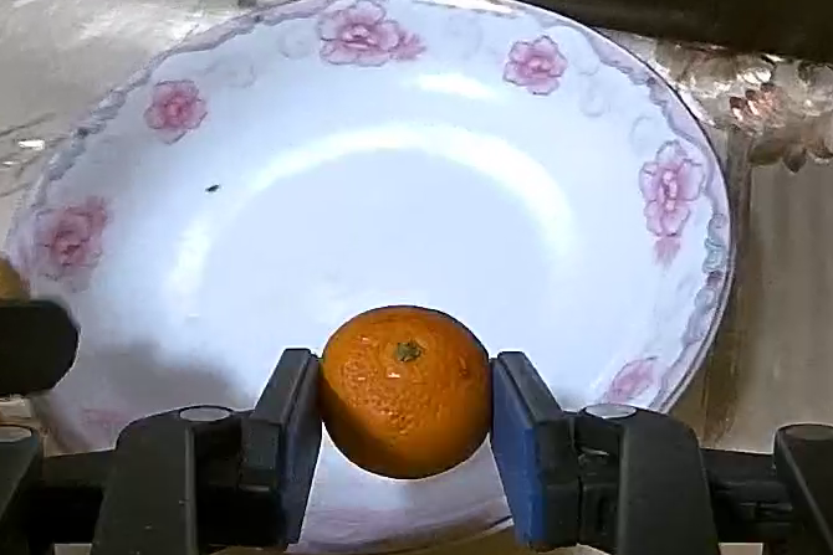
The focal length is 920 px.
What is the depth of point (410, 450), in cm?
13.1
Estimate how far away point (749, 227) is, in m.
0.251
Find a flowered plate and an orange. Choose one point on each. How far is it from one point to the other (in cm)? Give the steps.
Flowered plate: pixel (315, 163), depth ≈ 27.3 cm
Orange: pixel (404, 392), depth ≈ 13.2 cm
Gap in the image plane ≈ 4.2 cm
Depth gap = 27.3 − 13.2 = 14.1 cm
Total distance = √(gap in the image plane² + depth gap²) = √(4.2² + 14.1²) = 14.7 cm
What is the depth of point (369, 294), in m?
0.239
